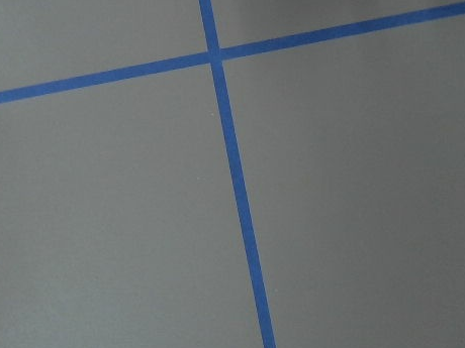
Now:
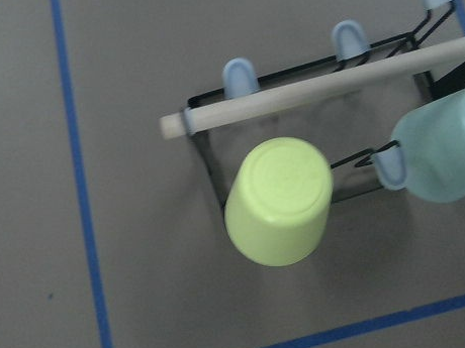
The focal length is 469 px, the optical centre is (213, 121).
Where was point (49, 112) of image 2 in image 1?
out of view
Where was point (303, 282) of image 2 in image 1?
out of view
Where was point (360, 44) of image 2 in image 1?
out of view
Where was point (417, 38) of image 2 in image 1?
out of view
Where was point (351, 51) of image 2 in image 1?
out of view
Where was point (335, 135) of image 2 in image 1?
out of view
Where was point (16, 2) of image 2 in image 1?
out of view
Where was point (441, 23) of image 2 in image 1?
out of view
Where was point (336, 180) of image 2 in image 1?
out of view
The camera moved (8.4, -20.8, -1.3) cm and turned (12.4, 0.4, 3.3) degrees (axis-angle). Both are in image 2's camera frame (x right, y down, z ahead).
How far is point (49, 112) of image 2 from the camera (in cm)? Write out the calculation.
In image 1: out of view, so can't triangulate
Estimated depth ≈ 47.4 cm
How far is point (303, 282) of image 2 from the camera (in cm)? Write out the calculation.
In image 1: out of view, so can't triangulate
Estimated depth ≈ 42.6 cm
